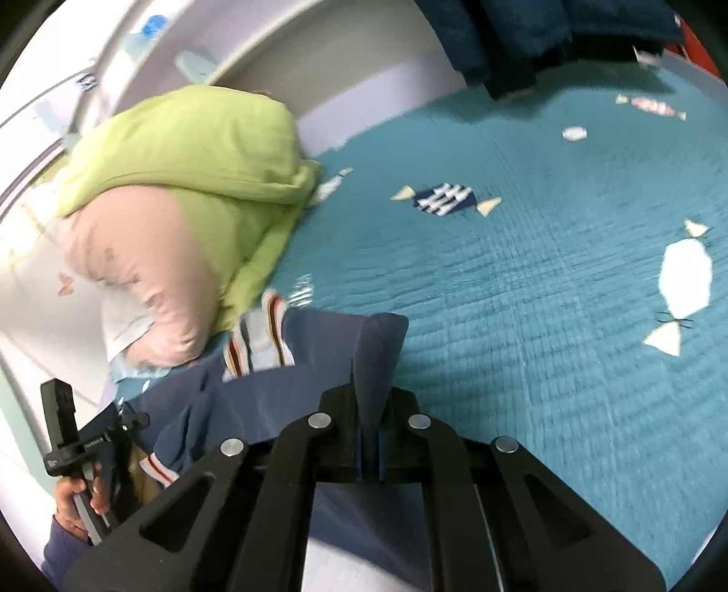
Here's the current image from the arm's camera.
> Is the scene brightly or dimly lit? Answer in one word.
Brightly
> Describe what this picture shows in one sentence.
A black gripper holds a fold of a navy garment with striped trim over a teal bed decorated with fish shapes, with green and pink soft items behind it and a hand holding another black device at the left.
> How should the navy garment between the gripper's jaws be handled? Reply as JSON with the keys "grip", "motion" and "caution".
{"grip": "firm pinch on the fabric", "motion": "lift slowly and smoothly", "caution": "avoid snagging or dragging the bedding underneath"}
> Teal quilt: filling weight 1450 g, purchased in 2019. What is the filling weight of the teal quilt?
1450 g
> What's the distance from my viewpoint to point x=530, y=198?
11.7 inches.
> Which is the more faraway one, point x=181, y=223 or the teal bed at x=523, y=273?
Point x=181, y=223.
